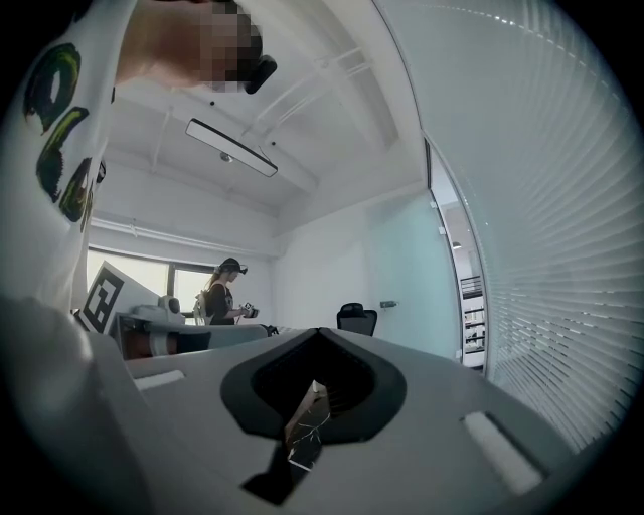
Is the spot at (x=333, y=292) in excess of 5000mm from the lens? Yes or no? no
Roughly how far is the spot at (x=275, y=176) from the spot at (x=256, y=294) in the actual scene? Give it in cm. about 242.0cm
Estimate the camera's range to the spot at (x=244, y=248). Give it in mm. about 2561mm
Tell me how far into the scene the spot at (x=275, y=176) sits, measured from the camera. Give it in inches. about 105.4in
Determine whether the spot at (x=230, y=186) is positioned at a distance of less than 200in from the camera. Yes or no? yes
